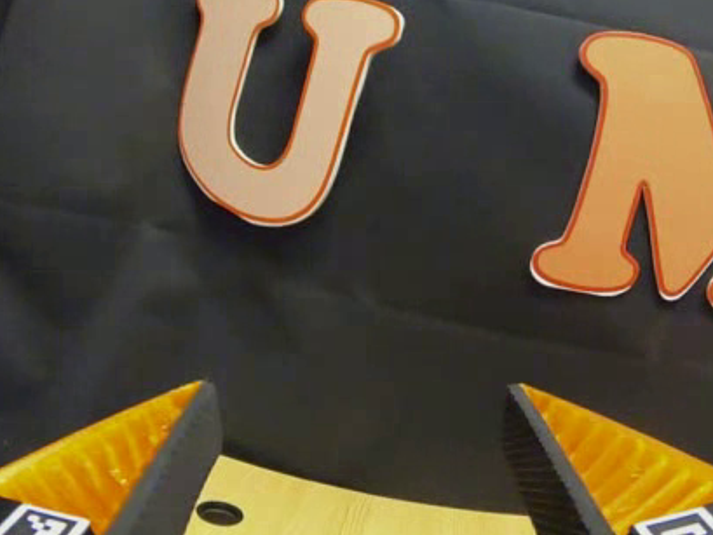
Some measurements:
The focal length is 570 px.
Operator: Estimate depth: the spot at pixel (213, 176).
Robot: It's about 718 mm away.
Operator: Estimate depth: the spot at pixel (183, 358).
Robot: It's about 811 mm away.
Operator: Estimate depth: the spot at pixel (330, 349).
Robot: It's about 739 mm away.
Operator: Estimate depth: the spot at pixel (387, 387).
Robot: It's about 725 mm away.
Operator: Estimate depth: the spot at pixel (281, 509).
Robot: It's about 637 mm away.
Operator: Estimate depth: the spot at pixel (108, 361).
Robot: It's about 819 mm away.
